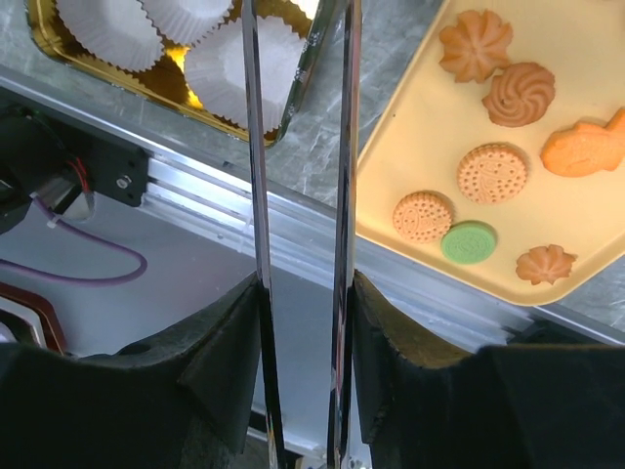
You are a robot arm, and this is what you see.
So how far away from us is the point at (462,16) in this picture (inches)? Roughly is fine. Approx. 9 inches
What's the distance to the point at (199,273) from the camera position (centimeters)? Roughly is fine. Approx. 44 centimeters
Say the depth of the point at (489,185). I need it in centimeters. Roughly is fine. Approx. 29 centimeters
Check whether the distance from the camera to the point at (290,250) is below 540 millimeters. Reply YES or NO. YES
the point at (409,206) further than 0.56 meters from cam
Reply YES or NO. NO
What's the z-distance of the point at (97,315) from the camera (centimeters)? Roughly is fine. Approx. 55 centimeters
